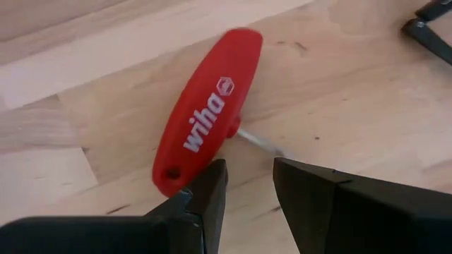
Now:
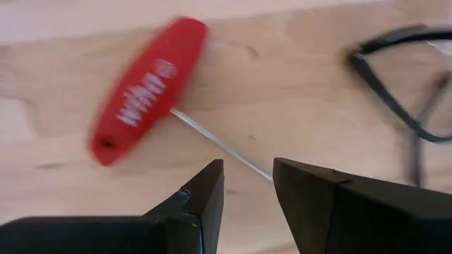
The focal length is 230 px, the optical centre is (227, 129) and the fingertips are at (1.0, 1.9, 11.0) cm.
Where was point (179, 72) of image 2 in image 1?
[237, 86]
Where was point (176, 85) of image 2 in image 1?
[235, 100]
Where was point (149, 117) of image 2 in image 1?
[211, 140]
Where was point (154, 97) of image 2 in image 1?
[214, 117]
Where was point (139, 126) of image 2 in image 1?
[201, 150]
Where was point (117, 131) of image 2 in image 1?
[180, 160]
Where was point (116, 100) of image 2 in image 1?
[175, 128]
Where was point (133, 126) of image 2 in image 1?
[195, 151]
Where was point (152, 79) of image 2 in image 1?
[212, 99]
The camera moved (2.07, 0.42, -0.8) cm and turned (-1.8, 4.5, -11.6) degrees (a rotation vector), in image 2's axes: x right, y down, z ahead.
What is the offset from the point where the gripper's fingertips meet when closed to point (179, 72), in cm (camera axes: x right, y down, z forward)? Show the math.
Same point in image 1: (237, 86)
Lens distortion: small
With the camera's turn undone = (237, 86) rotated by (1.8, -4.5, 11.6) degrees = (228, 80)
Disparity in x = 228 - 179 = 49 px
Pixels from centre = 228 - 227 = 1 px
Depth = (focal length * move right - pixels from centre * move ahead) / disparity = (230 * 2.07 - 1 * (-0.8)) / 49 = (476.1 - (-0.8)) / 49 = 476.9 / 49 = 9.7 cm
Right of the camera = (x - centre x) * depth / focal length = (179 - 227) * 9.7 / 230 = -2.0 cm
Down from the camera = (y - centre y) * depth / focal length = (72 - 129) * 9.7 / 230 = -2.4 cm
From the fingertips = (right, down, depth) - fingertips = (-2.0, -2.4, 9.7) - (1.0, 1.9, 11.0) = (-3.0, -4.3, -1.3) cm
Is that point where the fingertips would close? no
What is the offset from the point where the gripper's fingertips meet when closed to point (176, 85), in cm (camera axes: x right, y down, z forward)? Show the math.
Same point in image 1: (235, 100)
Lens distortion: small
With the camera's turn undone = (235, 100) rotated by (1.8, -4.5, 11.6) degrees = (223, 93)
Disparity in x = 223 - 176 = 47 px
Pixels from centre = 223 - 227 = -4 px
Depth = (focal length * move right - pixels from centre * move ahead) / disparity = (230 * 2.07 - (-4) * (-0.8)) / 47 = (476.1 - 3.2) / 47 = 472.9 / 47 = 10.1 cm
Right of the camera = (x - centre x) * depth / focal length = (176 - 227) * 10.1 / 230 = -2.2 cm
Down from the camera = (y - centre y) * depth / focal length = (85 - 129) * 10.1 / 230 = -1.9 cm
From the fingertips = (right, down, depth) - fingertips = (-2.2, -1.9, 10.1) - (1.0, 1.9, 11.0) = (-3.2, -3.8, -0.9) cm
Is that point where the fingertips would close? no
